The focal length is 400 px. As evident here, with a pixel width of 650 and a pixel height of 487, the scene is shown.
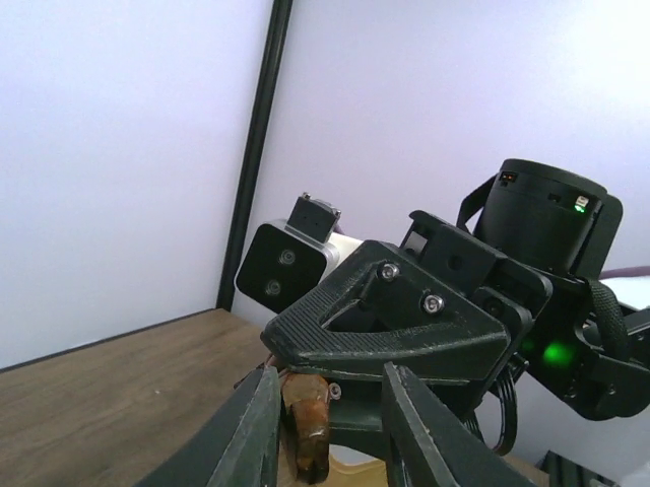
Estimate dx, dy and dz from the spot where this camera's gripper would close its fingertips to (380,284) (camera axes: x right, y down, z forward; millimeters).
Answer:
(19, -20, 60)

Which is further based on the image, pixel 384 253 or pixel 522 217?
pixel 522 217

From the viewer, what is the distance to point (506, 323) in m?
0.142

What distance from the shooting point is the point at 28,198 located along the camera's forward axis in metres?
0.551

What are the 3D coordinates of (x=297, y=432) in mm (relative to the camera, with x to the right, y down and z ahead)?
(-7, 43, 93)

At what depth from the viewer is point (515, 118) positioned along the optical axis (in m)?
0.668

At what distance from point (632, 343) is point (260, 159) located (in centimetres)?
80.2

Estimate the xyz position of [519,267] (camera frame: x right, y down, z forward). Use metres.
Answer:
(0.073, 0.008, 0.151)

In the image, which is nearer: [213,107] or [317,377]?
[317,377]

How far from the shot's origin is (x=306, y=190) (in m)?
0.862

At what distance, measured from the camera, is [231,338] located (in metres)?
0.805

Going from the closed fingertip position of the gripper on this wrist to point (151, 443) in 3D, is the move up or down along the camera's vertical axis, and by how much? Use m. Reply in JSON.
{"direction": "down", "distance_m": 0.211}

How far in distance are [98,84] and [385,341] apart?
2.129 feet

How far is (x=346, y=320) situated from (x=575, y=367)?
144mm

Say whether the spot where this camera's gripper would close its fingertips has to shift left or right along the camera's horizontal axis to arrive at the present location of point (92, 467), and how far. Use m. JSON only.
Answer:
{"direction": "left", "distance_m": 0.265}

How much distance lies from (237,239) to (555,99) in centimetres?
69.1

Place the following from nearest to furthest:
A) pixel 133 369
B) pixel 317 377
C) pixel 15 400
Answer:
pixel 317 377, pixel 15 400, pixel 133 369

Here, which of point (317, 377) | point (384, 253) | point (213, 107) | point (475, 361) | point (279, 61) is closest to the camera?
point (317, 377)

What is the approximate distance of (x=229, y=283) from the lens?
3.145ft

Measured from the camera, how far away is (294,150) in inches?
34.18

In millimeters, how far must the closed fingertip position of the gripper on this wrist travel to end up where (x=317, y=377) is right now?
10

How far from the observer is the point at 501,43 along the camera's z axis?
0.669 metres

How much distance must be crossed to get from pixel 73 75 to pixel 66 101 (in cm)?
3.8

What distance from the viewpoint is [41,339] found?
62.2 centimetres

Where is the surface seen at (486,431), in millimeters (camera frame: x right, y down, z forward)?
(282, 330, 705)

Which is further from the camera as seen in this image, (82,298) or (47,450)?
(82,298)

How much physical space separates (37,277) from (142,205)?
0.201 metres
